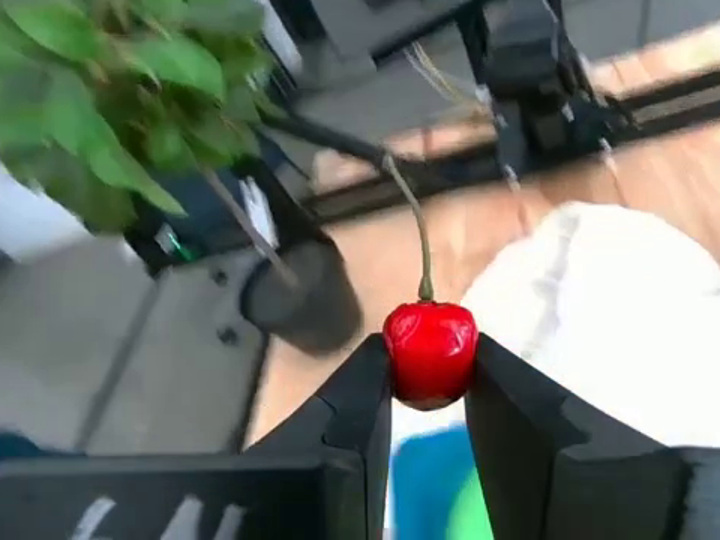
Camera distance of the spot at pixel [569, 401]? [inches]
approx. 2.8 in
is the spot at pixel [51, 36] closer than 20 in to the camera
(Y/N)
Y
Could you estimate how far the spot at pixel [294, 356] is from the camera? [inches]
approx. 22.2 in
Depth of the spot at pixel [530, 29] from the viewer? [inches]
approx. 19.0 in
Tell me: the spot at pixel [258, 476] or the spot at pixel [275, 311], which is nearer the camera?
the spot at pixel [258, 476]
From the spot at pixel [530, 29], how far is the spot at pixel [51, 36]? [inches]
approx. 16.8 in
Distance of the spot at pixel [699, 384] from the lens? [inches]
approx. 13.0 in
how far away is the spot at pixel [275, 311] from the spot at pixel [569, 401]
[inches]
approx. 17.1 in
